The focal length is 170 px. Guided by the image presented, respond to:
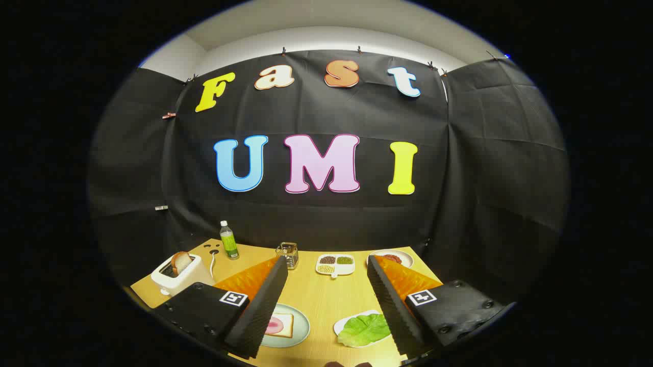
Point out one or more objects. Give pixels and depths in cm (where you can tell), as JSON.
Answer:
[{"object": "worktop", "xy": [317, 295], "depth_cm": 46.0}, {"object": "small metal-framed jar", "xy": [290, 254], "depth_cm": 62.2}, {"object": "pale plate", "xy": [301, 333]}, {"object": "bottle", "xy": [228, 240], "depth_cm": 62.5}, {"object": "bread", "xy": [282, 325]}, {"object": "white toaster", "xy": [181, 278]}]

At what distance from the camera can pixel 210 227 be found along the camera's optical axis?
2.744ft

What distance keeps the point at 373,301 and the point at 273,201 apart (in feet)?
2.259

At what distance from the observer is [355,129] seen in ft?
2.559

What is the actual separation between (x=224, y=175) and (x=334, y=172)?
60.7cm

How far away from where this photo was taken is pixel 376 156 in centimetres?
80.3

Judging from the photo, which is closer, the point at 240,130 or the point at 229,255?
the point at 229,255

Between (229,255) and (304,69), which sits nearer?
(229,255)

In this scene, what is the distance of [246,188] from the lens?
0.808m

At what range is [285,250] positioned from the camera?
25.65 inches

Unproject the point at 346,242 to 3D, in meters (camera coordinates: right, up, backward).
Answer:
(0.081, -0.323, -0.866)

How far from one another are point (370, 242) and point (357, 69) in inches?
45.72

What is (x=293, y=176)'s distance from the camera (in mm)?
803

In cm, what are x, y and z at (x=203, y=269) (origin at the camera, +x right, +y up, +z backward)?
(-39.8, -28.3, -34.8)

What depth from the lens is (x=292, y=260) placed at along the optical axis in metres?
0.630

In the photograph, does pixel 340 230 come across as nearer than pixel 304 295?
No

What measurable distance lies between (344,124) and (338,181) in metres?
0.331

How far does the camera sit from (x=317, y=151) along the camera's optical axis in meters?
0.789
